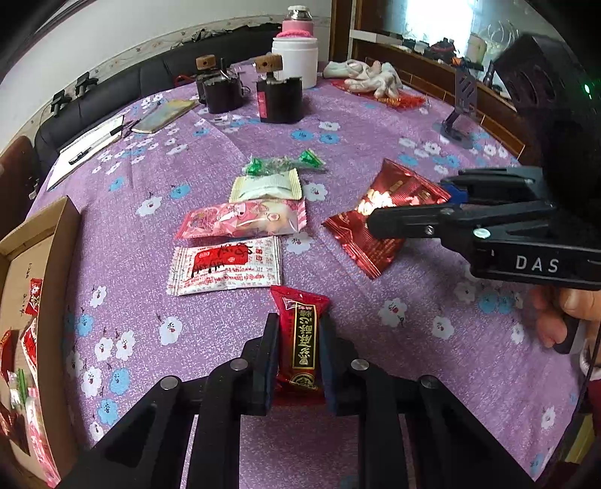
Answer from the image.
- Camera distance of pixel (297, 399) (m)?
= 0.095
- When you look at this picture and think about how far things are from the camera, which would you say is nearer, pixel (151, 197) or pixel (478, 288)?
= pixel (478, 288)
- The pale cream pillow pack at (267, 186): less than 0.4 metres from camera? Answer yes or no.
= Yes.
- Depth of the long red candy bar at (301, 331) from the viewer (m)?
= 0.109
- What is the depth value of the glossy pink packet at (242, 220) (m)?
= 0.150
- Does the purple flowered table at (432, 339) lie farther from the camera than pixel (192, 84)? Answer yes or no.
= No.
